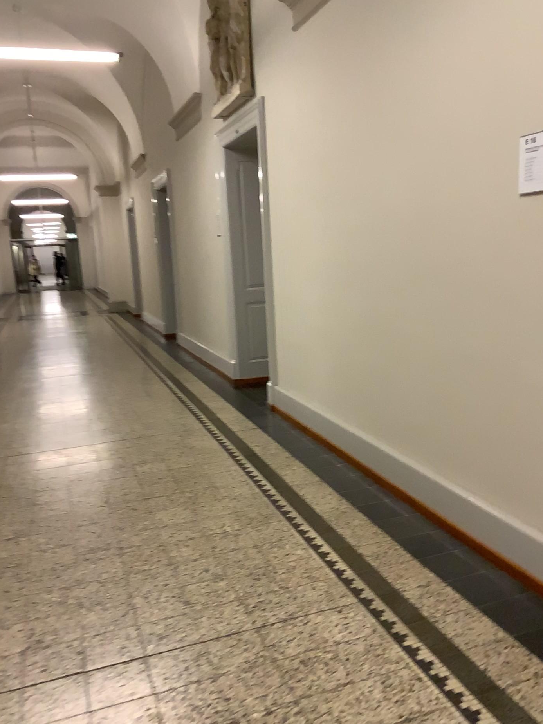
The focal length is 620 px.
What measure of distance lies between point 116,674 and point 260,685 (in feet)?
1.59

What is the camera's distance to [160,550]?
9.50ft

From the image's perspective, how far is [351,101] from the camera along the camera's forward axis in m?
3.48

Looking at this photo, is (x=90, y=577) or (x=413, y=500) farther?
(x=413, y=500)

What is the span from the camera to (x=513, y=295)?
95.8 inches

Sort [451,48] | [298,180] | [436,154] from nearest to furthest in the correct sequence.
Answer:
1. [451,48]
2. [436,154]
3. [298,180]

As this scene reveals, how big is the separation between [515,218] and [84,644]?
2.23m

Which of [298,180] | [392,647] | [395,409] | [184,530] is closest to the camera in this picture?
[392,647]

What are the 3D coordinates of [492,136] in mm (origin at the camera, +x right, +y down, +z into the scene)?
(869, -886, 2439)

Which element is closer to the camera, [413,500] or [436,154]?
[436,154]

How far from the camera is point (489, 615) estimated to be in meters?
2.28

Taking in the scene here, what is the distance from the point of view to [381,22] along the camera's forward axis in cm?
312

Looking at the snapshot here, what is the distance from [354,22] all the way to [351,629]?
9.93 ft

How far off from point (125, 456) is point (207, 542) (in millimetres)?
1487

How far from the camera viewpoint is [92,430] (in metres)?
4.88

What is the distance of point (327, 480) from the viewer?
12.1 feet

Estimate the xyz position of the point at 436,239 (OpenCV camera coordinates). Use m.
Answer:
(0.77, -0.57, 2.88)

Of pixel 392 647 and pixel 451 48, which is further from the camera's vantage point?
pixel 451 48

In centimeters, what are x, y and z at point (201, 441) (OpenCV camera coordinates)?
(-51, 58, 453)

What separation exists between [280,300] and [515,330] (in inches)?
103

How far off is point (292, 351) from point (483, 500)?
2.26 metres

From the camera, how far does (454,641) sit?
84.4 inches

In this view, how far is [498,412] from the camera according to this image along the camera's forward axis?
8.52 feet
